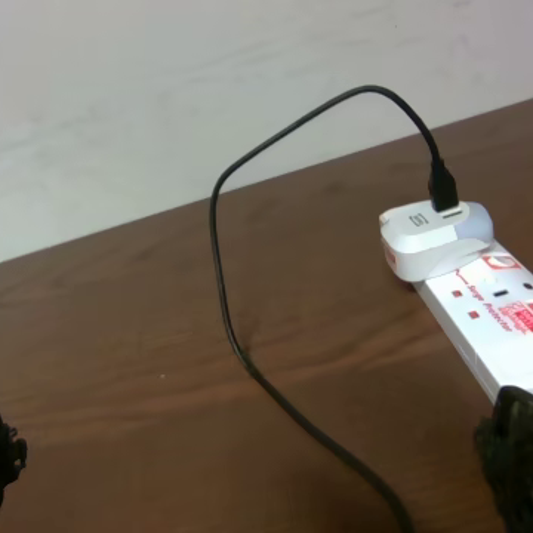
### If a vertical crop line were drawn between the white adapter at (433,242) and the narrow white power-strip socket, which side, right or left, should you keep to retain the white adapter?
Left.

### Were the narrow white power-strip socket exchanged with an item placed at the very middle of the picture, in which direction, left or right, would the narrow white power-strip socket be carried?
Left.

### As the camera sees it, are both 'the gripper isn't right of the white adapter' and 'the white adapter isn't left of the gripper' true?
Yes.

